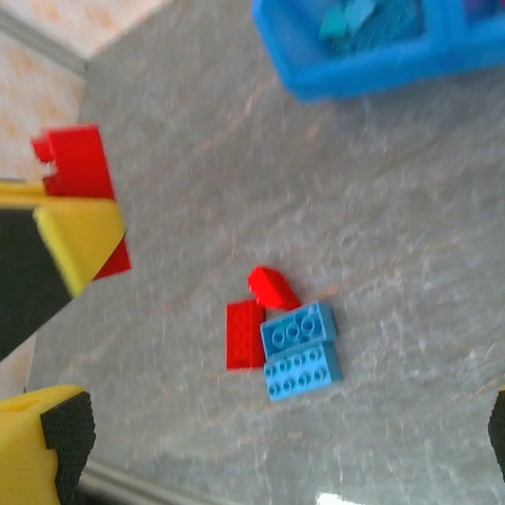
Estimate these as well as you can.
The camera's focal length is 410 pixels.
Keeping the gripper fixed, to line up with it the flat red brick at (245,335) would have to be pushed in this view to the right.
The sideways direction that takes the gripper away from the red wedge is right.
